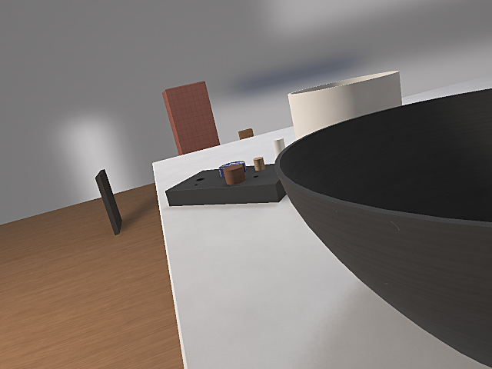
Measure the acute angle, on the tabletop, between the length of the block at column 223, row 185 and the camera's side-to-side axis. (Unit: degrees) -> 27
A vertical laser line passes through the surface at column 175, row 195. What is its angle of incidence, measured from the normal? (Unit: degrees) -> 90
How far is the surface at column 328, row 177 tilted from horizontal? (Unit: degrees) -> 62
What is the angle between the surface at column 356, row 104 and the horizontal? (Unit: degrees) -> 90
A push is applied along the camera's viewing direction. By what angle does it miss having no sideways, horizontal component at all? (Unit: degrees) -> 75
